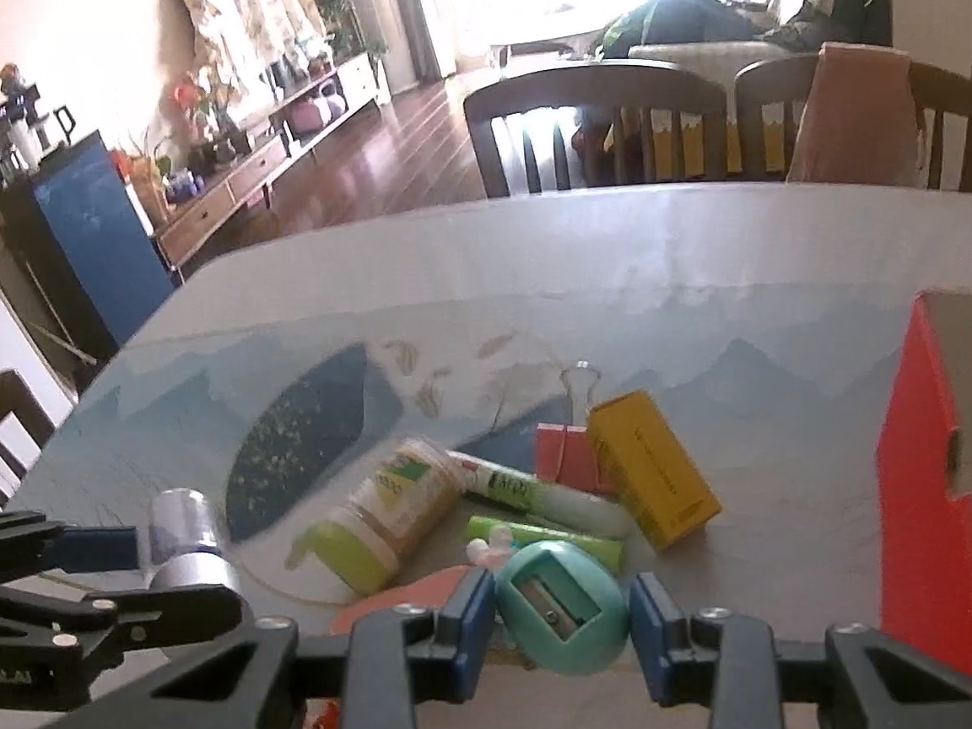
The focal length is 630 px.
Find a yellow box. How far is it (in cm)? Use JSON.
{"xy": [655, 479], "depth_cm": 28.4}
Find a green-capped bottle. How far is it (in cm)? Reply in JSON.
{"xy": [380, 526], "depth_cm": 29.5}
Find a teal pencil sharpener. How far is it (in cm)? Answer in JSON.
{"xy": [562, 610], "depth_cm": 13.4}
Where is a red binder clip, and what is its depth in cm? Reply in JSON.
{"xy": [570, 454], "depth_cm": 33.3}
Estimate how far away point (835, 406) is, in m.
0.347
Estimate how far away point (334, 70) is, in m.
3.278
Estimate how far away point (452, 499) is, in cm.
32.9
